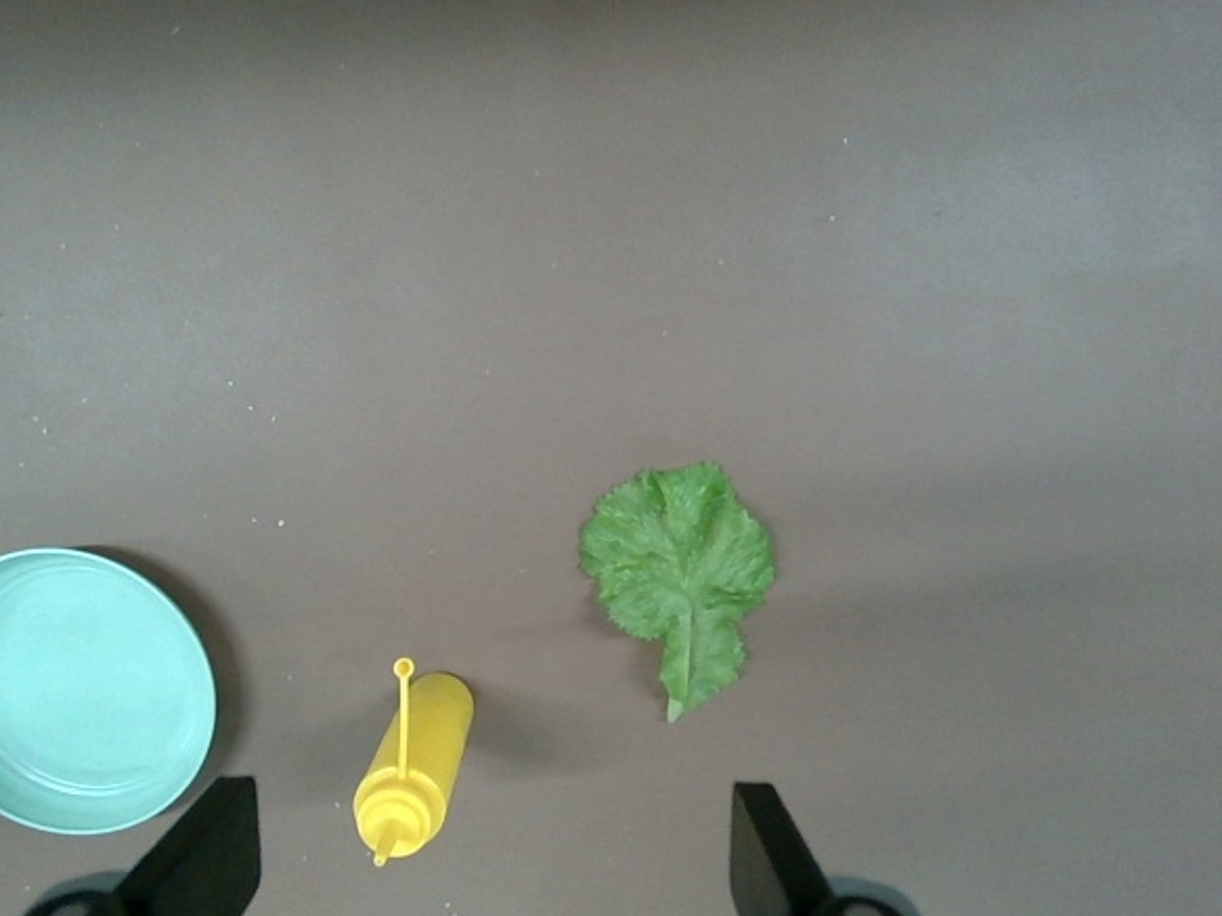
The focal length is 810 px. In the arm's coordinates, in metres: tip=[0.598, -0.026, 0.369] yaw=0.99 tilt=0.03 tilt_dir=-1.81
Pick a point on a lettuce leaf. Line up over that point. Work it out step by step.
Lettuce leaf: at (680, 560)
Going straight down, the gripper lands at: (550, 526)
Offset right in the image: about 0.083 m
Offset up in the image: about -0.021 m
Image right, in the arm's axes = (cos(yaw), sin(yaw)) = (cos(0.99), sin(0.99)) = (0.549, 0.836)
Image up, in the arm's axes = (-sin(yaw), cos(yaw)) = (-0.836, 0.549)
Move = offset right * image right + offset up * image up = 0.083 * (0.549, 0.836) + (-0.021) * (-0.836, 0.549) = (0.063, 0.058) m
Goal = tip + move = (0.598, -0.026) + (0.063, 0.058) = (0.661, 0.032) m
Length of the move = sqrt(0.063^2 + 0.058^2) = 0.086 m
Lined up already (within 0.02 m)? 0.086 >= 0.02, so no
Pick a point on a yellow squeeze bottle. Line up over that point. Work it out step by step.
Yellow squeeze bottle: at (405, 791)
Going straight down, the gripper lands at: (550, 526)
Offset right in the image: about -0.070 m
Offset up in the image: about -0.110 m
Image right, in the arm's axes = (cos(yaw), sin(yaw)) = (cos(0.99), sin(0.99)) = (0.549, 0.836)
Image up, in the arm's axes = (-sin(yaw), cos(yaw)) = (-0.836, 0.549)
Move = offset right * image right + offset up * image up = -0.070 * (0.549, 0.836) + (-0.110) * (-0.836, 0.549) = (0.054, -0.119) m
Goal = tip + move = (0.598, -0.026) + (0.054, -0.119) = (0.652, -0.145) m
Length of the move = sqrt(0.054^2 + (-0.119)^2) = 0.131 m
Lined up already (within 0.02 m)? 0.131 >= 0.02, so no
